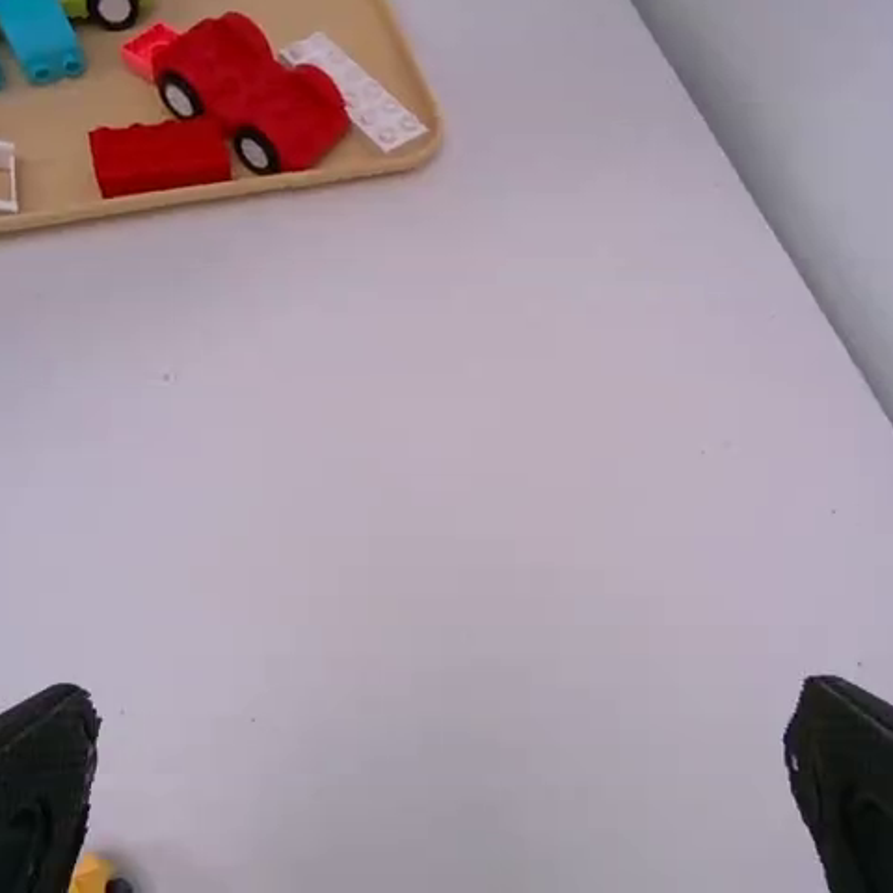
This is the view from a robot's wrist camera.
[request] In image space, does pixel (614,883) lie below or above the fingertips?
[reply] Pixel (614,883) appears below the fingertips in the picture.
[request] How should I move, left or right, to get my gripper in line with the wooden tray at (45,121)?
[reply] Going by the photo, left.
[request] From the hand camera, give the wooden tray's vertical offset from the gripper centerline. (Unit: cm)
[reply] Move 6.5 cm up.
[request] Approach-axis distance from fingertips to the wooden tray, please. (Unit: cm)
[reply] Estimated 34.9 cm.
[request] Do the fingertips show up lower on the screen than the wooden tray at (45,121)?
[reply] Yes.
